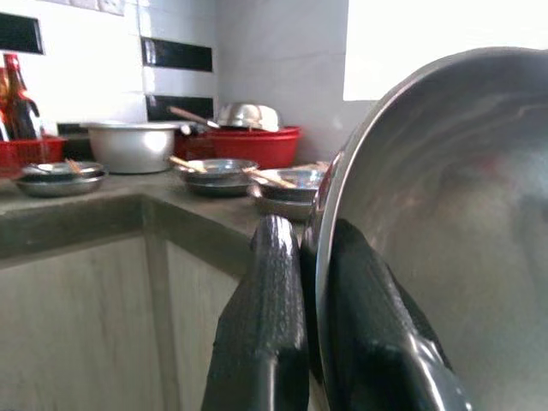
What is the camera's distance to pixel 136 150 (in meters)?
0.825

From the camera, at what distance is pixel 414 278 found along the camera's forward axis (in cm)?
12.1

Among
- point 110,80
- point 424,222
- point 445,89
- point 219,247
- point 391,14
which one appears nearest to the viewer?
point 445,89

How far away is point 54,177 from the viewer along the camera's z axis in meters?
0.604

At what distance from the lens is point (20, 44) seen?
0.930m

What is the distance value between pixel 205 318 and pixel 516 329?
22.03 inches

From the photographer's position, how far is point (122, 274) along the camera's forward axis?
0.663m

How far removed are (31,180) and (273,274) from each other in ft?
2.254

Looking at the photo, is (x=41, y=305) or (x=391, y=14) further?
(x=391, y=14)

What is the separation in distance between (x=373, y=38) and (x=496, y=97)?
921 millimetres

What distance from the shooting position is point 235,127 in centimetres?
90.7

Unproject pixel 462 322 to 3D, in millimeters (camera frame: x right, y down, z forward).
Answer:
(67, 44, 123)

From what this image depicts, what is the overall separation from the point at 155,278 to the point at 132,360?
6.96 inches

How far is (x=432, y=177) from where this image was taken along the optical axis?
12.8cm

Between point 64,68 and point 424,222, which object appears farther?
point 64,68

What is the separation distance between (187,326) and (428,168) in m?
0.654

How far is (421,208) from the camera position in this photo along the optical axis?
12.6 centimetres

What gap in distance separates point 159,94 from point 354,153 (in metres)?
1.241

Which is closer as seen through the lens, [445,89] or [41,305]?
[445,89]

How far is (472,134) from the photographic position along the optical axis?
0.412ft

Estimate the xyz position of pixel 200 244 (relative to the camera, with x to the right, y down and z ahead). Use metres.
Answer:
(-0.111, 0.068, 0.526)

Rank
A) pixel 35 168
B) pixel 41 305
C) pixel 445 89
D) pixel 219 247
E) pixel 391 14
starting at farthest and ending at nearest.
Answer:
1. pixel 391 14
2. pixel 35 168
3. pixel 41 305
4. pixel 219 247
5. pixel 445 89

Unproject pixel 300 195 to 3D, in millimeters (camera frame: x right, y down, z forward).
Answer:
(36, -6, 475)
